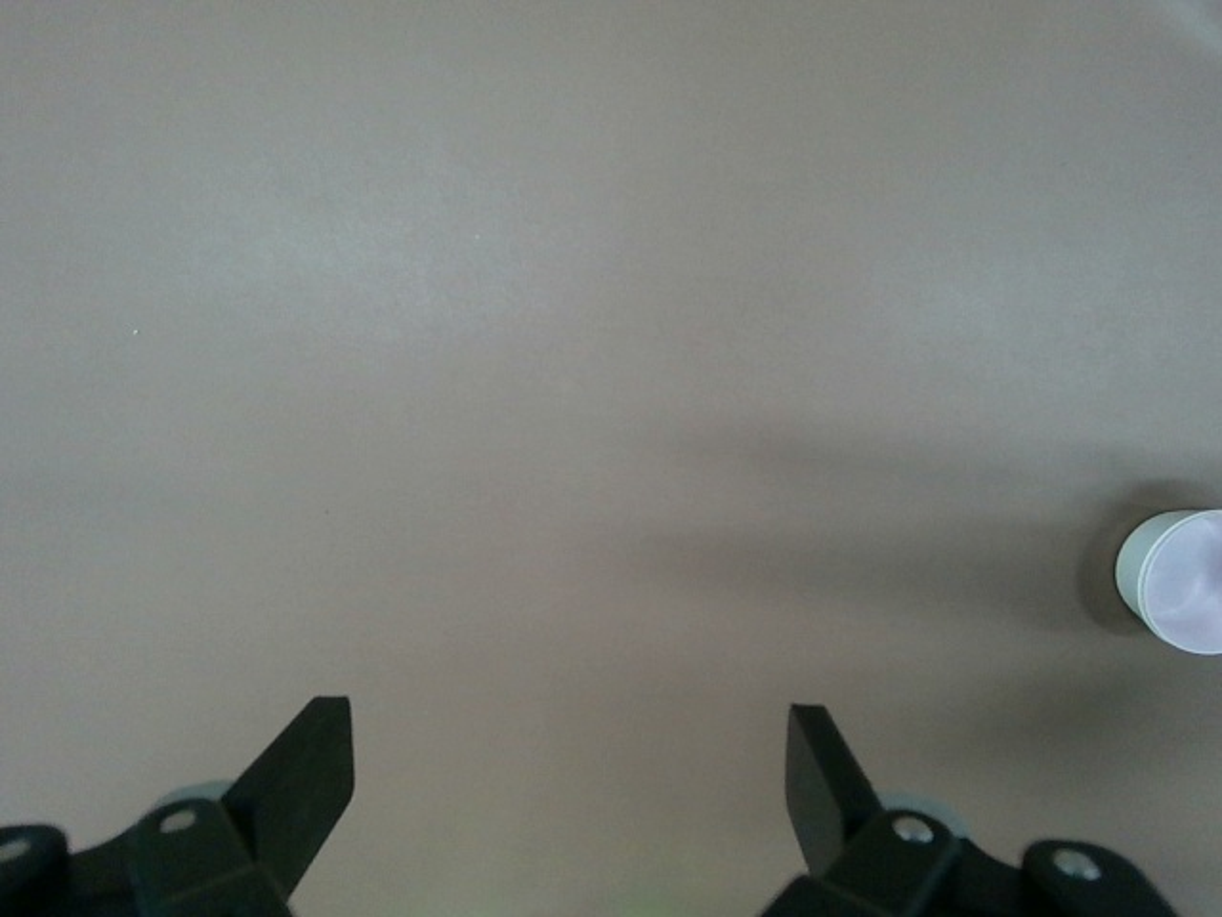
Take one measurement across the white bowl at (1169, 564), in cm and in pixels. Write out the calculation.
Real span ≈ 10.4 cm
Edge pixels: (1168, 512), (1168, 642)
Span in pixels = 642 - 512 = 130 px
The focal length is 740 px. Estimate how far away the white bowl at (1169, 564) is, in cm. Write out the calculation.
Depth = focal length · real span / span in pixels = 740 · 10.4 / 130 = 59.2 cm
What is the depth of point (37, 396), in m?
0.597
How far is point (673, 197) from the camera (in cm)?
58.4
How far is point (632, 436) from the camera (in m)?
0.610
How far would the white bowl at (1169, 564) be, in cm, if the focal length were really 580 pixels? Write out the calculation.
Depth = focal length · real span / span in pixels = 580 · 10.4 / 130 = 46.4 cm
